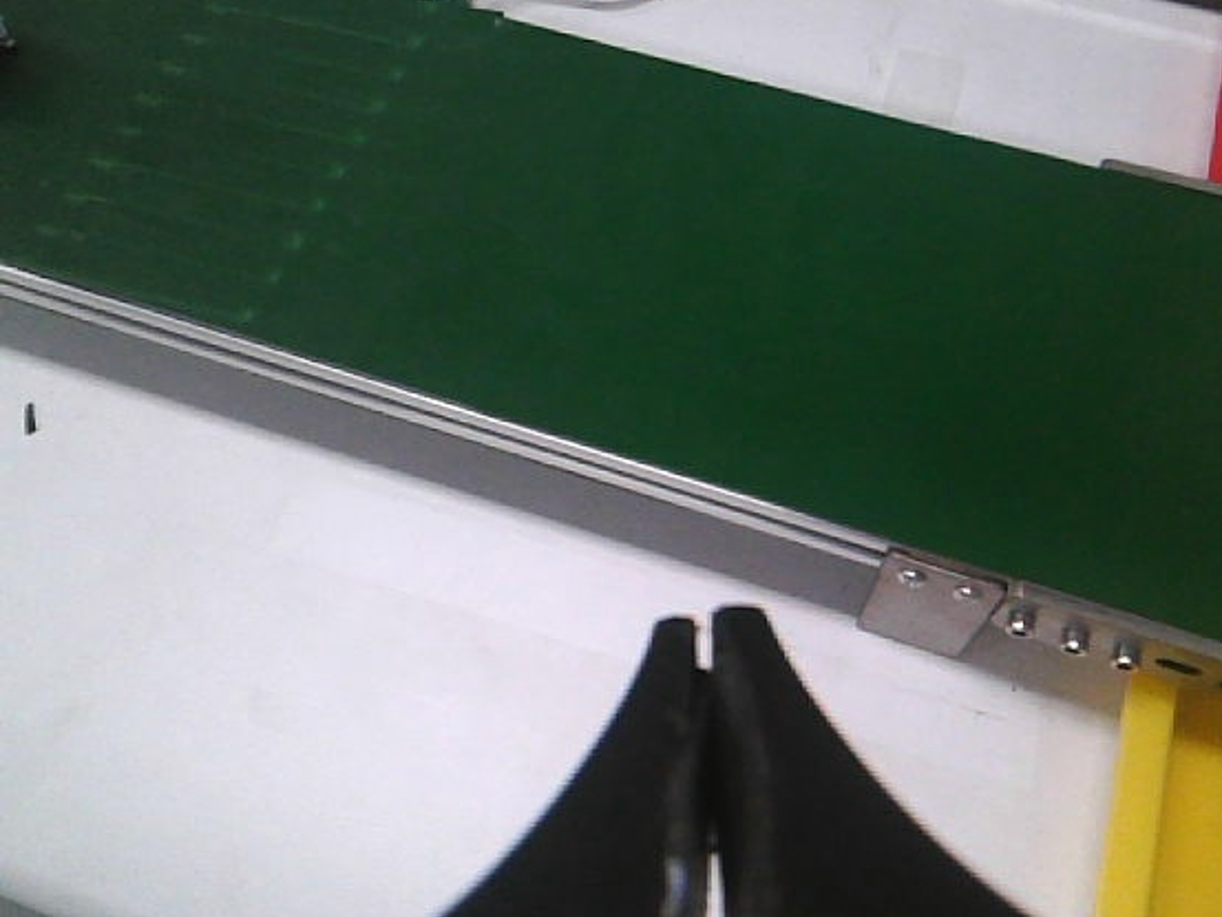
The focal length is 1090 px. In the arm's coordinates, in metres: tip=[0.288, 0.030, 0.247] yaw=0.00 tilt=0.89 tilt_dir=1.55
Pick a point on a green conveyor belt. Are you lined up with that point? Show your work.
Green conveyor belt: pixel (1024, 365)
Where the gripper would land, going straight down: (711, 892)
Gap right in the picture ≈ 0.096 m
Gap up in the picture ≈ 0.143 m
Picture right, in the arm's axes = (cos(yaw), sin(yaw)) = (cos(0.00), sin(0.00)) = (1.000, 0.000)
Picture up, in the arm's axes = (-sin(yaw), cos(yaw)) = (0.000, 1.000)
Move = gap right * picture right + gap up * picture up = 0.096 * (1.000, 0.000) + 0.143 * (0.000, 1.000) = (0.096, 0.143) m
Target = tip + move = (0.288, 0.030) + (0.096, 0.143) = (0.384, 0.173) m
Distance to move = sqrt(0.096^2 + 0.143^2) = 0.172 m
Lined up (within 0.02 m)? 0.172 >= 0.02, so no
